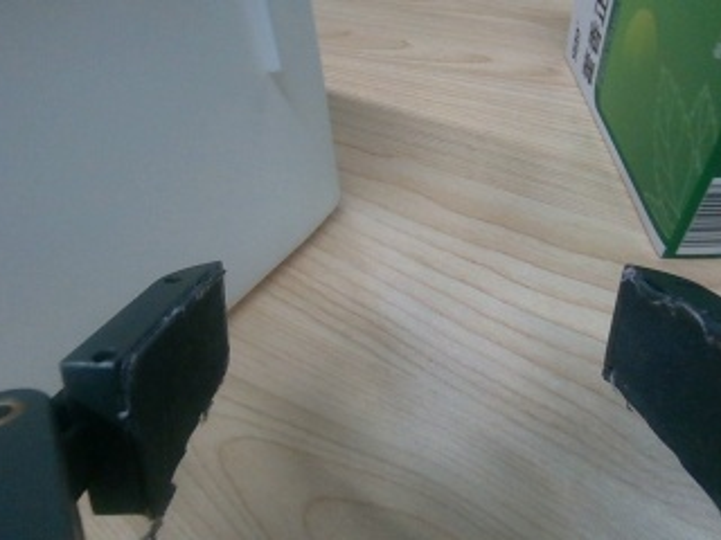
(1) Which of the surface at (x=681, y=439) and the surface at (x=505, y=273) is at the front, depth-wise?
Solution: The surface at (x=681, y=439).
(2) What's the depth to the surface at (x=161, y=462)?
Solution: Estimated at 6.9 cm.
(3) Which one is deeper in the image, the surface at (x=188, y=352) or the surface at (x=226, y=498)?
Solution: The surface at (x=226, y=498).
